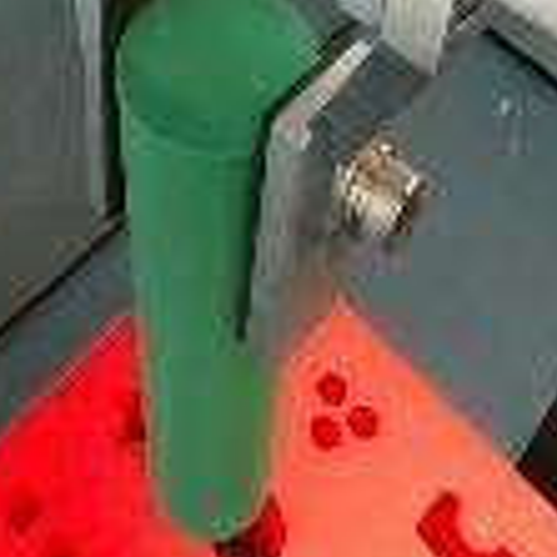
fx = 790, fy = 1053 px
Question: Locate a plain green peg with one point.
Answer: x=198, y=283

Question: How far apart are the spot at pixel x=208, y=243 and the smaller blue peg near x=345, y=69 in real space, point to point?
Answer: No smaller blue peg in view

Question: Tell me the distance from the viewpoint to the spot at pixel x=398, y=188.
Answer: 118 mm

